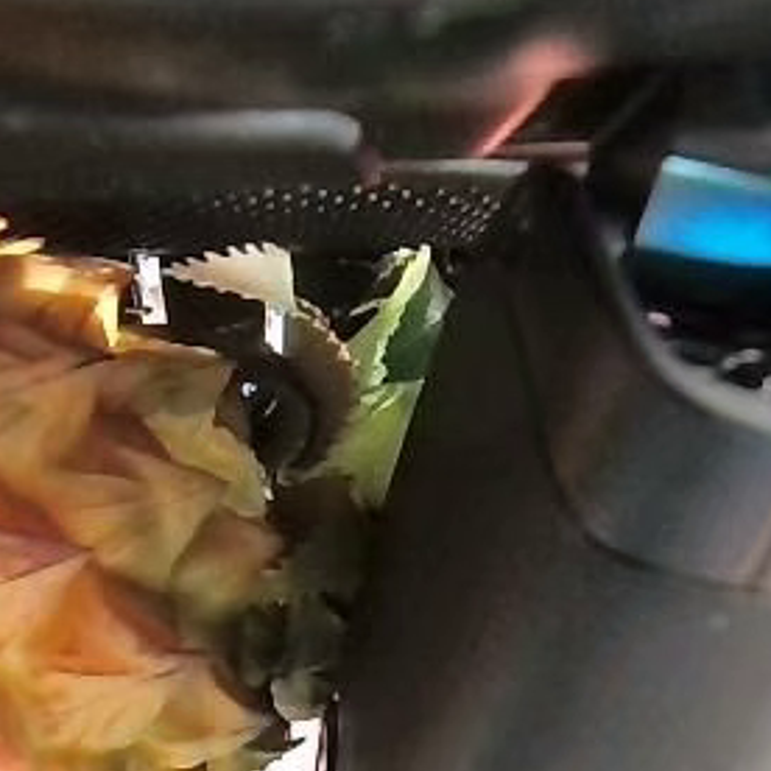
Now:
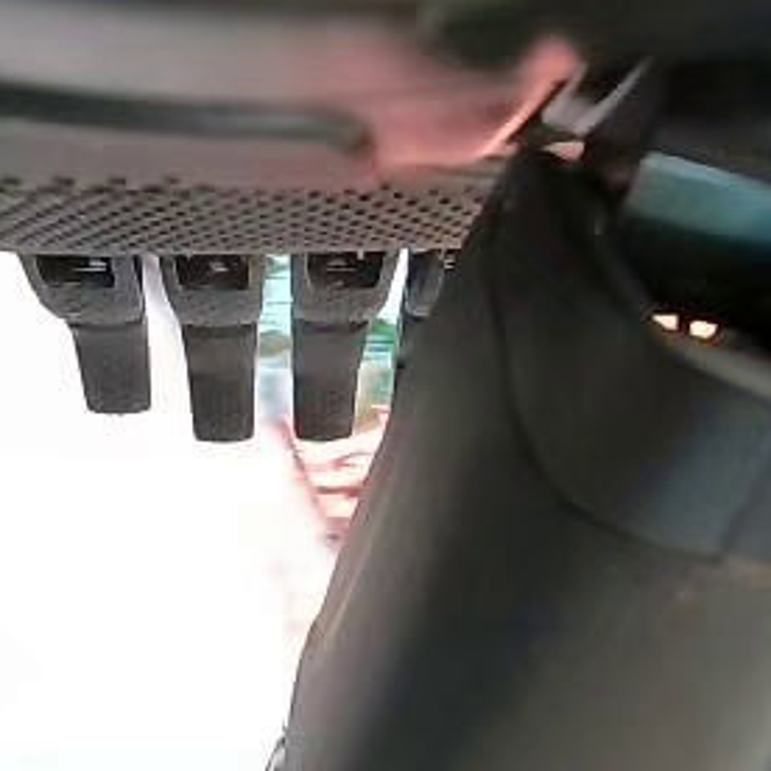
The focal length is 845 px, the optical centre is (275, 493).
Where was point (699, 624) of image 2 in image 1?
on the gripper
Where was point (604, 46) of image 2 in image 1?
on the gripper
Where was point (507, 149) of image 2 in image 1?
on the gripper
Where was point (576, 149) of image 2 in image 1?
on the gripper
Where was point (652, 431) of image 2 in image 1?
on the gripper
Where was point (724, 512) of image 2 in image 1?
on the gripper
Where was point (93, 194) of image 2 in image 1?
on the gripper
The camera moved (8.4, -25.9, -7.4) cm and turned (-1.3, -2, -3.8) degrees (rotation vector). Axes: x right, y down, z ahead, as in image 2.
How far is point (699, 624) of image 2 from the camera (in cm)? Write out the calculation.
Same point in image 1: it moves with the camera, so can't triangulate
Depth ≈ 5.3 cm
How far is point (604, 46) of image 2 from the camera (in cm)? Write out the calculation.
Same point in image 1: it moves with the camera, so can't triangulate
Depth ≈ 4.8 cm
